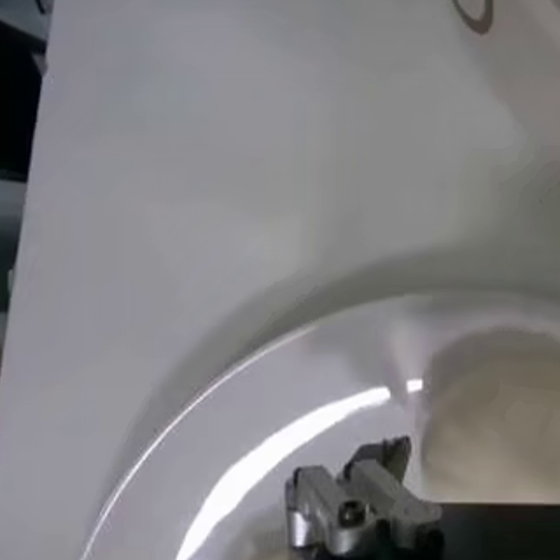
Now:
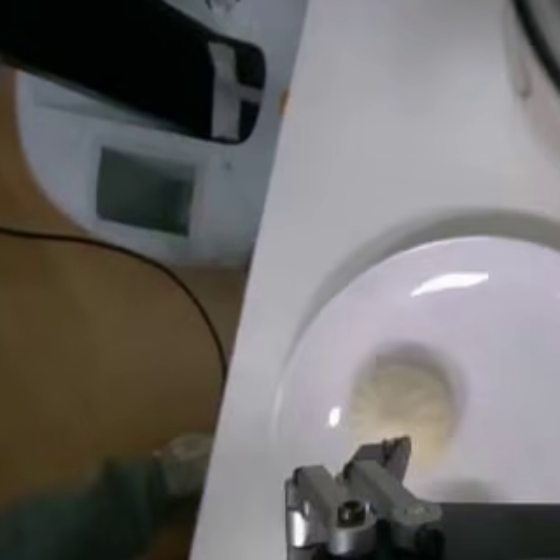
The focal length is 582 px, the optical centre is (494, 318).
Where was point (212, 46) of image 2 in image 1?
[35, 57]
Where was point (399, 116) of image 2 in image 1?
[259, 94]
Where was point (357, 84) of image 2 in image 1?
[176, 44]
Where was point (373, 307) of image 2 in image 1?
[237, 446]
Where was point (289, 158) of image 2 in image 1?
[58, 184]
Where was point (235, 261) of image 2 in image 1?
hidden
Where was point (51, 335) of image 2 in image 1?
out of view
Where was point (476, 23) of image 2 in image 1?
out of view
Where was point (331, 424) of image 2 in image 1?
out of view
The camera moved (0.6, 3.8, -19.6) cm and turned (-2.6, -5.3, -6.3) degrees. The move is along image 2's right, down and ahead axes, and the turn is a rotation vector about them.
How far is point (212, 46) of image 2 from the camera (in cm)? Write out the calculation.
Match in image 1: (35, 57)
Lens distortion: too large to triangulate
Depth ≈ 91.1 cm
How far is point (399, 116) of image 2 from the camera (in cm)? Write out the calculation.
Match in image 1: (259, 94)
Lens distortion: small
With the camera's turn undone = (259, 94) rotated by (2.6, 5.3, 6.3) degrees = (342, 49)
Shift in y = 49 - 116 = -67 px
Pixels from centre = 49 - 318 = -269 px
Depth = (focal length · move down - pixels from centre · move ahead) / shift = (582 · 3.8 - (-269) · (-19.6)) / (-67) = (2211.6 - 5272.4) / (-67) = -3060.8 / (-67) = 45.7 cm
